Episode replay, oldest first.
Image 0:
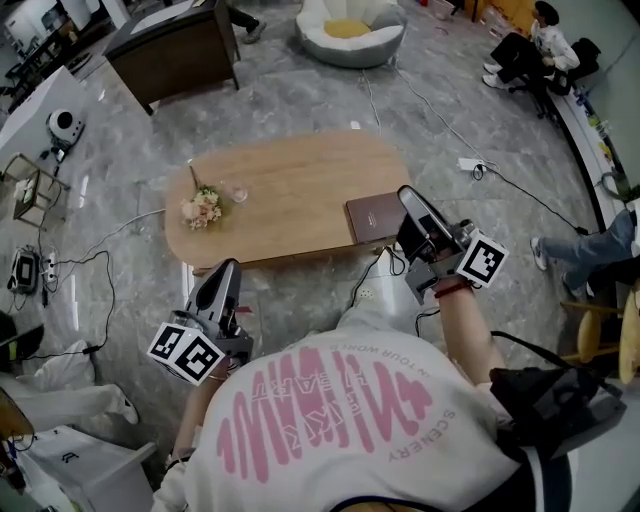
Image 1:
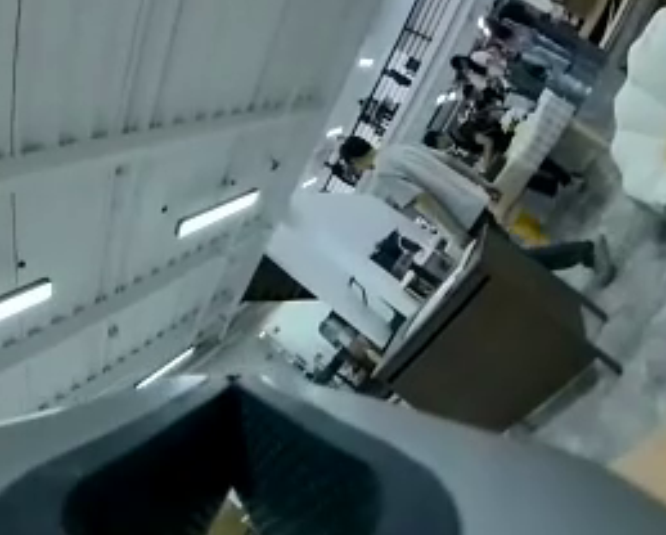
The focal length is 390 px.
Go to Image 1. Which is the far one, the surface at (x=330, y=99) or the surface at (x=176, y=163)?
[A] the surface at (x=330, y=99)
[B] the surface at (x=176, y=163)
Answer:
[A]
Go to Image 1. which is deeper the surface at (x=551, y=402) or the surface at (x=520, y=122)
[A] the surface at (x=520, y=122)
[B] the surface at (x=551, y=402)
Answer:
[A]
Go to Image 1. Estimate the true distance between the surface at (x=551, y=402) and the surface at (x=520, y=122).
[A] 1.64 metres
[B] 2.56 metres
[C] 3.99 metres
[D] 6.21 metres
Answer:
[A]
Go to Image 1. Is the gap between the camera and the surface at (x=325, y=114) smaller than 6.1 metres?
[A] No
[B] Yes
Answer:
[B]
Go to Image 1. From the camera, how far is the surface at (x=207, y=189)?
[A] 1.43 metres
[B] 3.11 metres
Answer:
[B]
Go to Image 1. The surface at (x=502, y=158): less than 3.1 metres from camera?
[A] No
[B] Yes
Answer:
[B]
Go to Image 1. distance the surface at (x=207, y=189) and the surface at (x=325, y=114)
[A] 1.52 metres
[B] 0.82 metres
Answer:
[A]
